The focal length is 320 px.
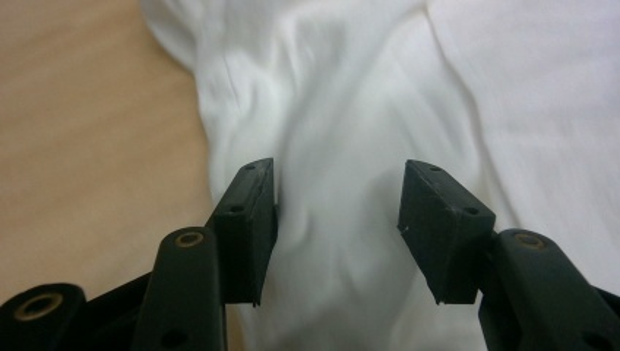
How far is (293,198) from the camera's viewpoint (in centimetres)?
12.4

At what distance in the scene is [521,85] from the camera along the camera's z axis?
15.9 centimetres

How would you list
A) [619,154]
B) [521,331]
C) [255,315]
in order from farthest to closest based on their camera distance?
[619,154] > [255,315] > [521,331]

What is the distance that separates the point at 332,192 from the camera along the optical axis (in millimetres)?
125

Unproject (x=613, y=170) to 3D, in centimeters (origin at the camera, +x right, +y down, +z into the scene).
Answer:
(13.7, -0.2, 14.3)

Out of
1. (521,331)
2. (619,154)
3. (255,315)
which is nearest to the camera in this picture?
(521,331)

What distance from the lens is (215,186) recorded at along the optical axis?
136mm

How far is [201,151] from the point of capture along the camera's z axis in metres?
0.151

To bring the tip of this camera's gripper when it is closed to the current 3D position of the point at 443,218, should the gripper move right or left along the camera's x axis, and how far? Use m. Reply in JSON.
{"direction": "right", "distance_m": 0.024}

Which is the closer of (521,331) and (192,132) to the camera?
(521,331)

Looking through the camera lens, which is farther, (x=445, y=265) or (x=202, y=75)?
(x=202, y=75)

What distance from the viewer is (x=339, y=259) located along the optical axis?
0.110 m

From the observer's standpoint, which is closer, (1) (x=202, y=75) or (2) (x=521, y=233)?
(2) (x=521, y=233)

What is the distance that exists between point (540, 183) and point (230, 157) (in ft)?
0.453

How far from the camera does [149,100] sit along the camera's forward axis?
0.538 feet

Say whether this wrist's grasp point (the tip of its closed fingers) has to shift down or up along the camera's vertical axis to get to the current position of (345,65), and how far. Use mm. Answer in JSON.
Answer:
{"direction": "up", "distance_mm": 63}

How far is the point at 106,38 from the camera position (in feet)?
0.599

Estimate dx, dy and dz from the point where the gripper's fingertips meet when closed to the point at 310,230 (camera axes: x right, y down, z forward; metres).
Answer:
(-0.009, 0.013, 0.004)

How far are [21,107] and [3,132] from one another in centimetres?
1.5

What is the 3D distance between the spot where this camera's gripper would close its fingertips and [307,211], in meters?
0.014

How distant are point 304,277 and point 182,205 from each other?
0.068 metres

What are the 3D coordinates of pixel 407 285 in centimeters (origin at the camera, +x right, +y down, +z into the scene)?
(3.3, 3.7, 10.7)

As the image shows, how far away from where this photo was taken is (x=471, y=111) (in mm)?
154

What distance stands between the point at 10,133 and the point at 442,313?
0.693ft

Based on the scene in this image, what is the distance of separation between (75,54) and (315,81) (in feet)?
0.459

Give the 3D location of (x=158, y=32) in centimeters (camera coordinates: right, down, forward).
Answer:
(-8.7, -8.2, 18.0)

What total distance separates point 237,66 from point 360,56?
0.205ft
